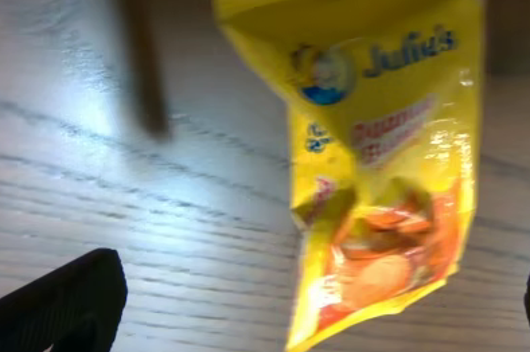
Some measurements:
Q1. To aim at the yellow packet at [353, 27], must I shift up or down in what my camera sees?
A) down
B) up
A1. B) up

Q2. Where does the yellow packet sit laterally compared with the fingertips?
A2. 0.7 centimeters to the right

Q3. how much further forward from the fingertips to the yellow packet
A3. 1.7 centimeters

